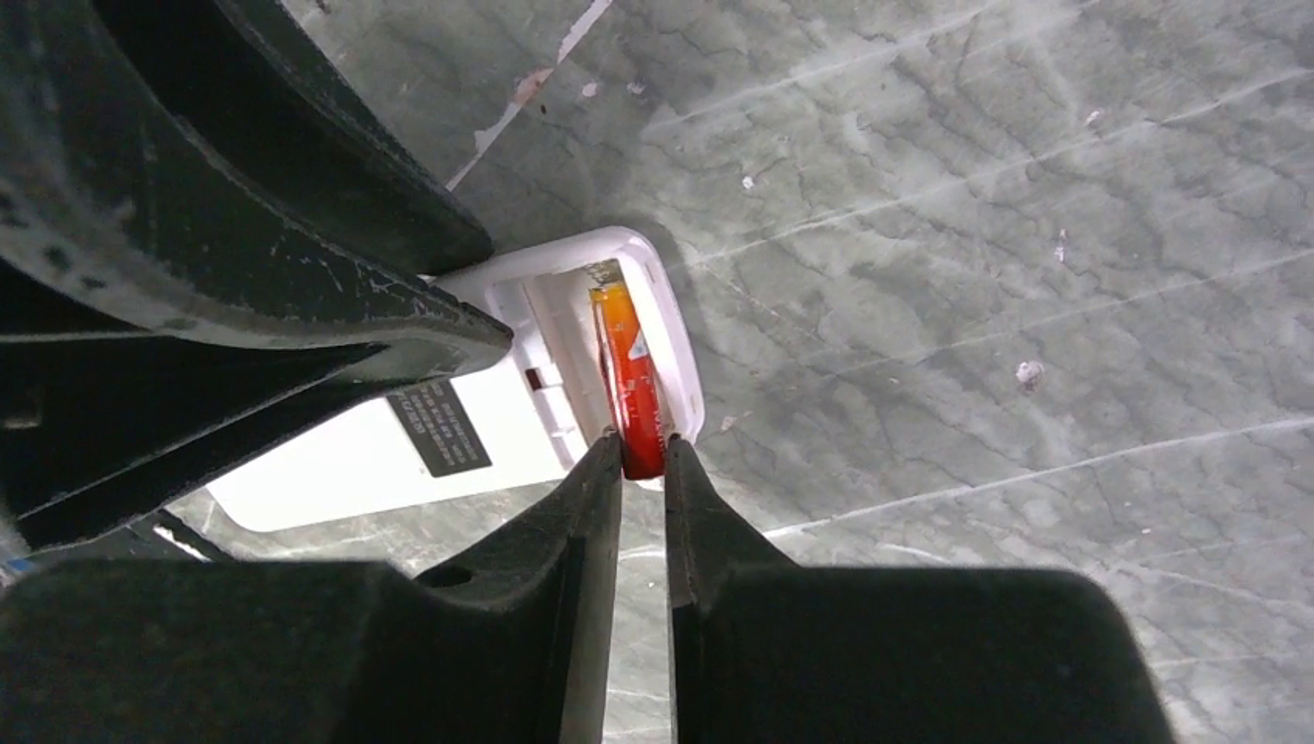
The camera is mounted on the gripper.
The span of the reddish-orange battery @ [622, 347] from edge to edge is 1.1 centimeters.
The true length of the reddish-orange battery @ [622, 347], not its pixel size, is 4.3 centimeters.
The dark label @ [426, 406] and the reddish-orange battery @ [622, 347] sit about 4.9 centimeters from each other.
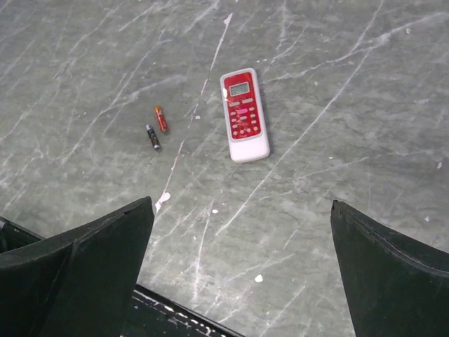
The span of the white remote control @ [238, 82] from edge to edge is 5.3 centimeters.
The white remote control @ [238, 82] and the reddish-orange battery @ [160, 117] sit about 13.2 centimeters from each other.
